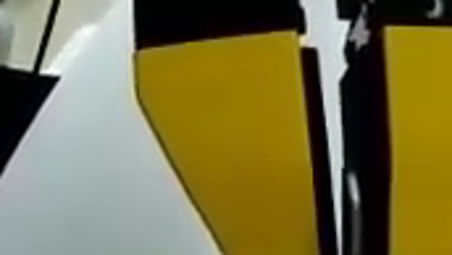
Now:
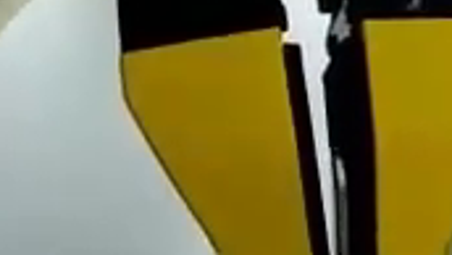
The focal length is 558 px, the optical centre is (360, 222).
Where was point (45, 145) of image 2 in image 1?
hidden
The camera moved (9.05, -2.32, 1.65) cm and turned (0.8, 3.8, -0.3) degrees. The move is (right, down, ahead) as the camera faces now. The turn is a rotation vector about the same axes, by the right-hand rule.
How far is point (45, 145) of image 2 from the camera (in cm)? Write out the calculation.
Same point in image 1: hidden, so can't triangulate
Depth ≈ 30.3 cm
